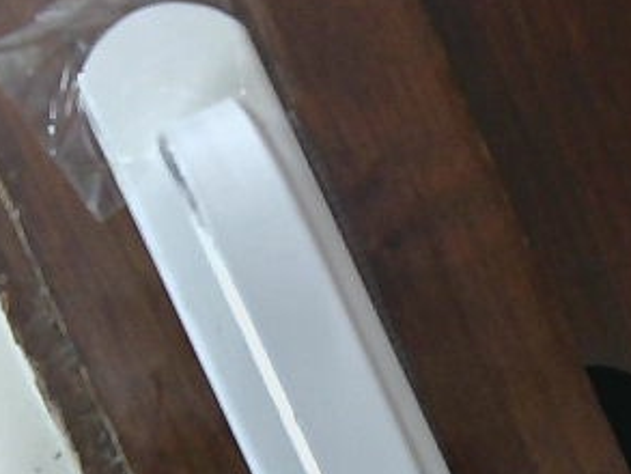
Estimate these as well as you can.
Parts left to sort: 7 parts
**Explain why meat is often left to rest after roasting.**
Resting lets the juices settle back into the meat so that fewer run out when it is cut.

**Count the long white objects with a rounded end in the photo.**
one

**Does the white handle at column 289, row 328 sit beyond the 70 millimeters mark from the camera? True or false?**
True

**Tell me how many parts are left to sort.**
7 parts

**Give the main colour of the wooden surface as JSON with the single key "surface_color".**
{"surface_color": "brown"}

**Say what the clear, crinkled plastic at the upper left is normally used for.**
wrapping or packaging things

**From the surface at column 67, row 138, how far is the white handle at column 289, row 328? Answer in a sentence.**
The actual distance between the surface at column 67, row 138 and the white handle at column 289, row 328 is close to 66 millimeters.

